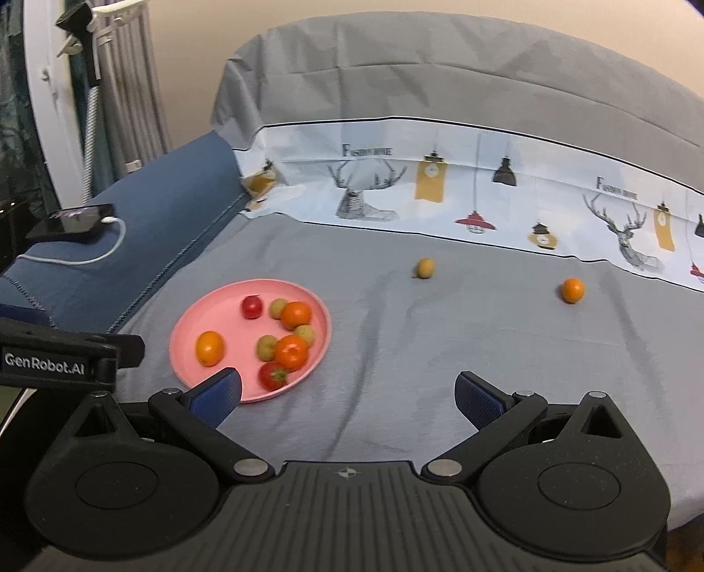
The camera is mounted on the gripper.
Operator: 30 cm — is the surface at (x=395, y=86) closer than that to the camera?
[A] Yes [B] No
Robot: [B] No
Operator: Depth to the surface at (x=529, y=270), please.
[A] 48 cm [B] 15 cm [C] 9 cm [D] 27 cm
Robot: [A] 48 cm
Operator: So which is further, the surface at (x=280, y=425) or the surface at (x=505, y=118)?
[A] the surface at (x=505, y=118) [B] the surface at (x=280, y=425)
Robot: [A] the surface at (x=505, y=118)
